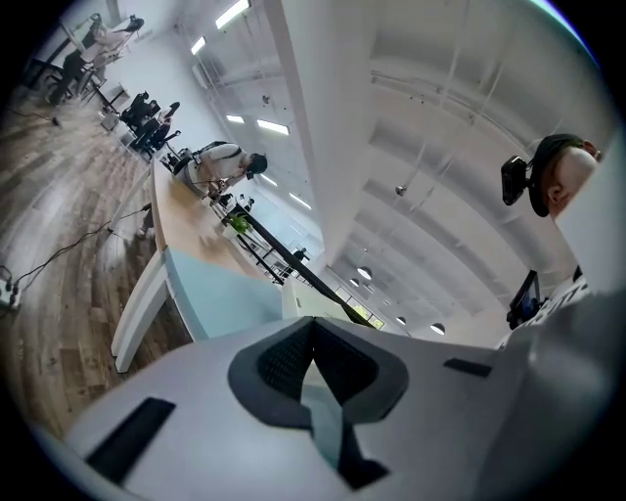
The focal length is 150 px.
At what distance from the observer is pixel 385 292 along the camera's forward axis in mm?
5875

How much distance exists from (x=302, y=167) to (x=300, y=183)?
75.8cm

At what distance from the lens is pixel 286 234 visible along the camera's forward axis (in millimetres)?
5623

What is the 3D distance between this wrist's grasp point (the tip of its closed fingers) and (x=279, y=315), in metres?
0.600

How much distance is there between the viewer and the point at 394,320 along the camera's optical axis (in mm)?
5530

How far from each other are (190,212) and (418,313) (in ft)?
24.331

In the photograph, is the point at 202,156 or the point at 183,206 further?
the point at 202,156

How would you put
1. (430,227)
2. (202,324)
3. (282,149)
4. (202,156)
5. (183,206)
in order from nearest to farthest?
(202,324) → (183,206) → (202,156) → (430,227) → (282,149)

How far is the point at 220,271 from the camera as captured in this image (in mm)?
499

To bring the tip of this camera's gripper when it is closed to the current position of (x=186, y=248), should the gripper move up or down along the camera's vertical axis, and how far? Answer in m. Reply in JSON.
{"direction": "up", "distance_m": 0.053}

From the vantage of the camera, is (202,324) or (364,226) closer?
(202,324)

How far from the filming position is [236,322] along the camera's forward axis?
333 mm

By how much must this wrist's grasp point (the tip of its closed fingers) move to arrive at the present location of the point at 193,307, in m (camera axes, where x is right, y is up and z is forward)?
(-0.248, -0.067, 0.130)

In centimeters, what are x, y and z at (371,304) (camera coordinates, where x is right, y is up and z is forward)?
(247.0, -237.0, 570.4)

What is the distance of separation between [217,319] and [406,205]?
3.641 meters

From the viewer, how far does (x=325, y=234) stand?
399.4 centimetres

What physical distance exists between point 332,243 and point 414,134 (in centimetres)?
377.6

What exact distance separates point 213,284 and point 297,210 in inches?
227.13

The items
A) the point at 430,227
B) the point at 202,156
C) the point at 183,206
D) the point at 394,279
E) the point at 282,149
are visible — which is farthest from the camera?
the point at 394,279

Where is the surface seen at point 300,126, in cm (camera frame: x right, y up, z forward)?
(-12.5, 136.3, 138.3)

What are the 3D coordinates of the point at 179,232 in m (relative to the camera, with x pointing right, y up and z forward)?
(-0.476, 0.057, 0.426)

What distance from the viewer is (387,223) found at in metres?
3.638

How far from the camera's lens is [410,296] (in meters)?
5.064

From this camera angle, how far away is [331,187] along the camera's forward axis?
2.530 metres

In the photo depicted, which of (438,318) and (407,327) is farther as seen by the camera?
(407,327)

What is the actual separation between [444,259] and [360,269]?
222.5 centimetres

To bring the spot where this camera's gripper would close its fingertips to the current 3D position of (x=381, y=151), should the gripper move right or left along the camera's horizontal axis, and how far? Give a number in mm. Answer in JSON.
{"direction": "right", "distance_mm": 1211}
